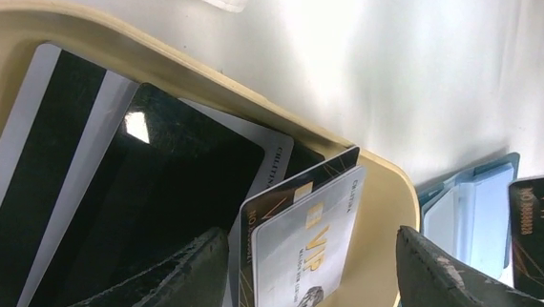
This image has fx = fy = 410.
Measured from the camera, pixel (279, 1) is 6.9 inches away.
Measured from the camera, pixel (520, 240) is 4.7 inches away.
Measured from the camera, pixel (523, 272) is 5.2 inches away.
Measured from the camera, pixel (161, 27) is 5.9 inches away.
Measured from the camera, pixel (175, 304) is 3.6 inches away.
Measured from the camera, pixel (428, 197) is 9.7 inches away.
